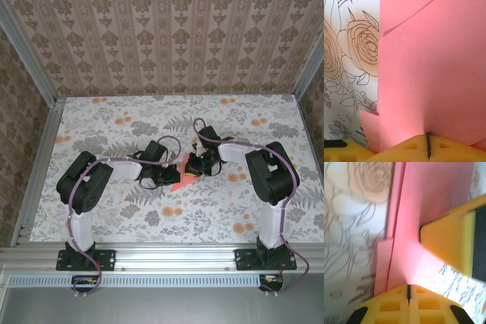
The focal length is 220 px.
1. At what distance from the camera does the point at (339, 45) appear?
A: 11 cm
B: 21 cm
A: 11 cm
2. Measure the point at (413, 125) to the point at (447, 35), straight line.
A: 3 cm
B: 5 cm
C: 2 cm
B: 5 cm
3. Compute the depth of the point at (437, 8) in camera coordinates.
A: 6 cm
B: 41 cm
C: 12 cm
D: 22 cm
A: 6 cm
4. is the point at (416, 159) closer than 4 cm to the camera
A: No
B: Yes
A: No
